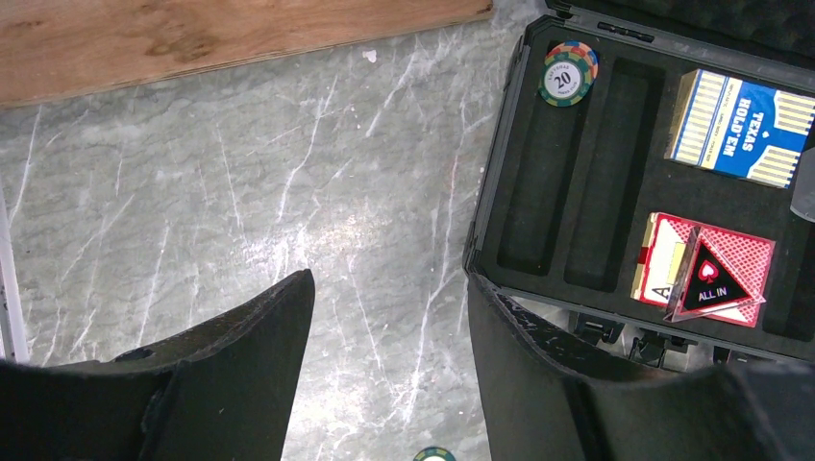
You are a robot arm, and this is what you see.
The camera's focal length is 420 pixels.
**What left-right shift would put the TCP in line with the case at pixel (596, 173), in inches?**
Right by 6.1 in

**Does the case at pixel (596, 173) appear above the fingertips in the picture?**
Yes

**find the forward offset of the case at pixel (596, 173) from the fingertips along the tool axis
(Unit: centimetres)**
Approximately 16.4 cm

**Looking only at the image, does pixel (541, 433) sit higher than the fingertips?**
No

